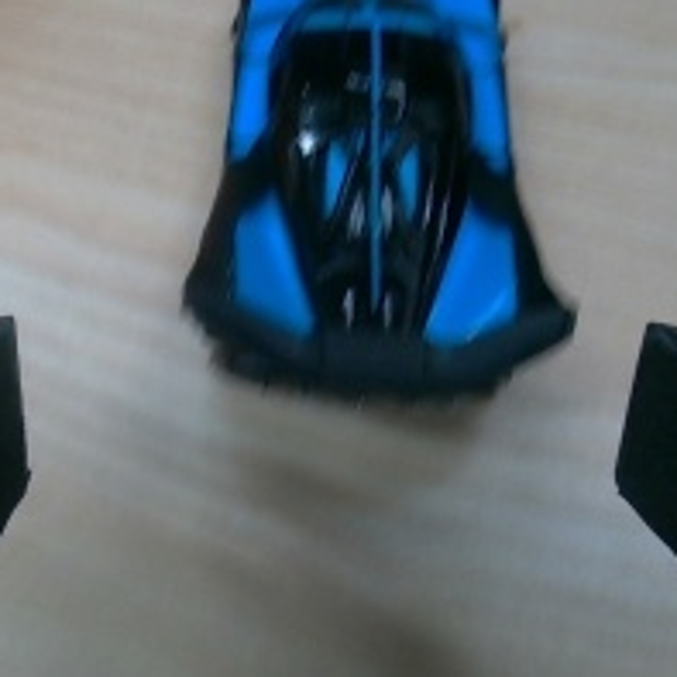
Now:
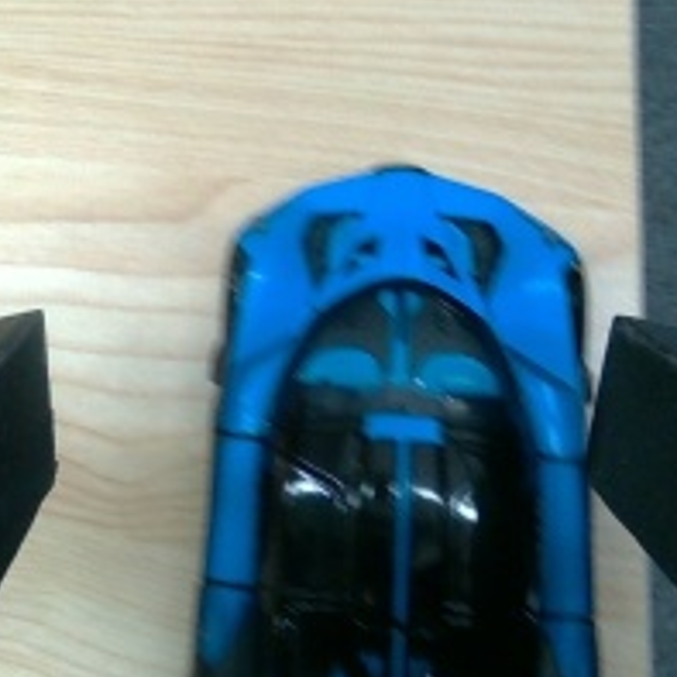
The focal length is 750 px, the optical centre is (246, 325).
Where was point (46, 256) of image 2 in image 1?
hidden
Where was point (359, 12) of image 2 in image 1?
[637, 158]
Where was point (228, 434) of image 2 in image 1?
moved
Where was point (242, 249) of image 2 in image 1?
moved
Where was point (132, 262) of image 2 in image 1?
hidden
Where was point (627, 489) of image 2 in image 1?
on the gripper
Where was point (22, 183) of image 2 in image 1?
hidden
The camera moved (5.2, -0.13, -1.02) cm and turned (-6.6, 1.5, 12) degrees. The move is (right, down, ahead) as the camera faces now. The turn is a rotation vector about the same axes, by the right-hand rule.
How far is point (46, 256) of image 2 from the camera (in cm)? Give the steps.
In image 1: hidden, so can't triangulate
Depth by eye ≈ 17.6 cm
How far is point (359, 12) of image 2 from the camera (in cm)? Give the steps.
In image 1: (637, 158)
Lens distortion: small
With the camera's turn undone = (637, 158) rotated by (6.6, -1.5, -12) degrees = (574, -11)
Shift in x = 574 − 359 = 215 px
Pixels from centre = 574 − 246 = 328 px
Depth = (focal length × move right − pixels from centre × move ahead) ÷ shift = (750 × 5.2 − 328 × (-1.02)) ÷ 215 = (3900 − (-334.56)) ÷ 215 = 4234.56 ÷ 215 = 19.7 cm
